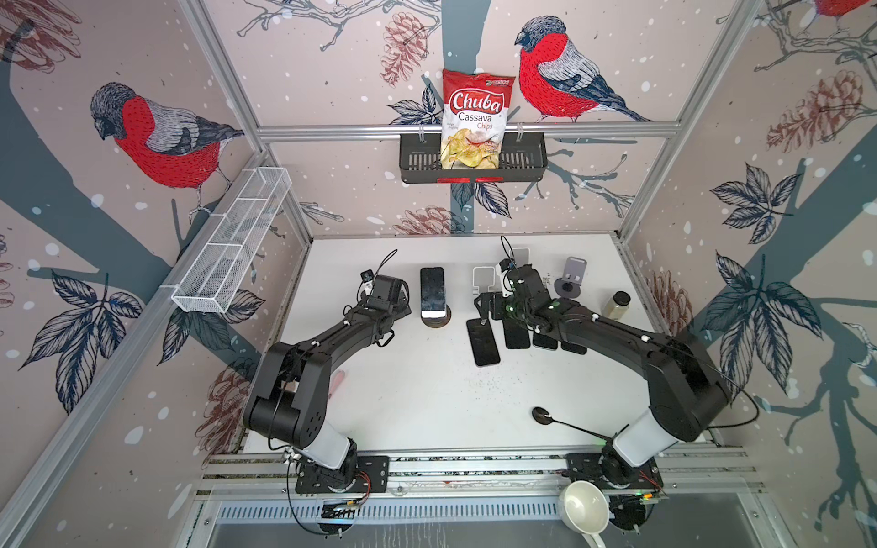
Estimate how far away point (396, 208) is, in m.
1.193
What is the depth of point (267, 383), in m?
0.474
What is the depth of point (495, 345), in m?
0.944
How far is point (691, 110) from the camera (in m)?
0.894
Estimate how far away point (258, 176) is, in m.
0.921
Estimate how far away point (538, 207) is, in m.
1.204
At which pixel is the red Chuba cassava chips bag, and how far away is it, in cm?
(474, 106), 84.4 cm
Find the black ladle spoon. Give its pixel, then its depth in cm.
(541, 415), 81.0 cm
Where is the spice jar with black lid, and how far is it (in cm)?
(615, 308), 94.1 cm
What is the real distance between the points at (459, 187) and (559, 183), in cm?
33.9
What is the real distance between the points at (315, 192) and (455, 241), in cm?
52.2
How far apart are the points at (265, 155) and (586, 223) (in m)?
1.099
